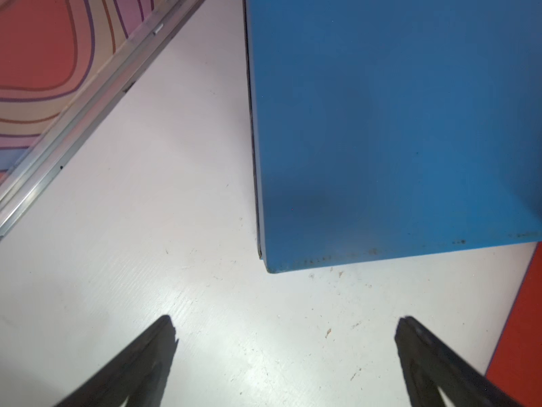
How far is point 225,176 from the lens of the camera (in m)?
0.26

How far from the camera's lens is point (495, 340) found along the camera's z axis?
0.28 metres

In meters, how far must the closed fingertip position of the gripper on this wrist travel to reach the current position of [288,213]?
0.07

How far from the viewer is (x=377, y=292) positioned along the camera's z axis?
0.27 meters

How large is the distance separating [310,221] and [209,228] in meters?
0.14

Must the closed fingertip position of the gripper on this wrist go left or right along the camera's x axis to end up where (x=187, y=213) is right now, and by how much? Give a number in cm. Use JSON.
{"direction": "left", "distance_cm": 9.5}

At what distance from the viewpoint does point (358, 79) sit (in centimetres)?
15.8

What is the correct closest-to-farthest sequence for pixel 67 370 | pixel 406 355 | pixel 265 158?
pixel 406 355, pixel 265 158, pixel 67 370

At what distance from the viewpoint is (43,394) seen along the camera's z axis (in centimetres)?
23.4

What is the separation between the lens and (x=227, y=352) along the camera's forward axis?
0.818 ft

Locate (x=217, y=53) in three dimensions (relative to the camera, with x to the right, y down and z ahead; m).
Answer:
(-0.061, -0.162, 0.265)

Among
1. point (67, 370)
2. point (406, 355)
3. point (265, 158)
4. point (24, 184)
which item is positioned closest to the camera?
point (406, 355)

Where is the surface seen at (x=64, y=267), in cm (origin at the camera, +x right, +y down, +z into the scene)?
(-20.6, 6.0, 24.0)

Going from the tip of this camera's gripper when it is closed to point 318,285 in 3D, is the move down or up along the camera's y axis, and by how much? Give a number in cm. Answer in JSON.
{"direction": "down", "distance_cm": 4.0}

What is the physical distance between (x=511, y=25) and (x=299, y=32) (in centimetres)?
17.4

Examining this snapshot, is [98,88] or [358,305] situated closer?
[358,305]

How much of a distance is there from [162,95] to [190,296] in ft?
0.68

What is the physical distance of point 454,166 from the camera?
6.32 inches

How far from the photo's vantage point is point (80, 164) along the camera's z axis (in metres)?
0.25

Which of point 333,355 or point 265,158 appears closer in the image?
point 265,158

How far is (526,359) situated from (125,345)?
0.45 metres

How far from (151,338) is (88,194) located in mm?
225

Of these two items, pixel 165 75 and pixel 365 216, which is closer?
pixel 365 216

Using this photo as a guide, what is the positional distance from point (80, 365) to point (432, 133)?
0.37 m

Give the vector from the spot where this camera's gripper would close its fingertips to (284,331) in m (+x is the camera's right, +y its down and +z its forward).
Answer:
(0.010, 0.085, 0.160)

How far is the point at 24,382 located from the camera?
23.3 centimetres

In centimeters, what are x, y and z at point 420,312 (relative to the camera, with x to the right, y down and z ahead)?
(18.6, 12.6, 27.3)
